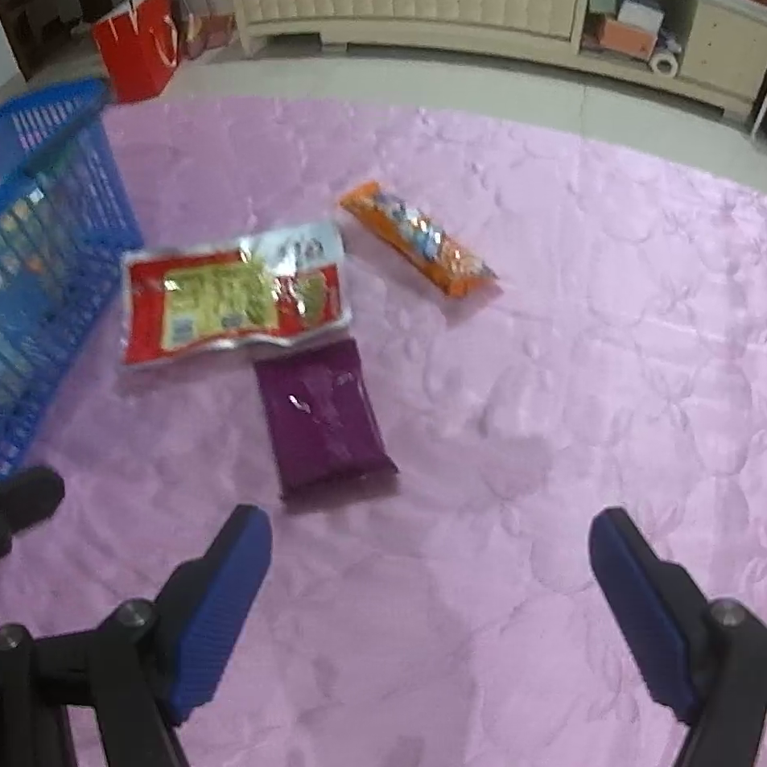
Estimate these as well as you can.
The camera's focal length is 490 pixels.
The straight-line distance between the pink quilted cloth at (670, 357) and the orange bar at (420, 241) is 15 centimeters.
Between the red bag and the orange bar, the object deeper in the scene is the red bag.
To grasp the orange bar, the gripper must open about 3 centimeters.
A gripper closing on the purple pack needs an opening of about 5 centimeters.
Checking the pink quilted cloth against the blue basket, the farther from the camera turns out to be the pink quilted cloth.
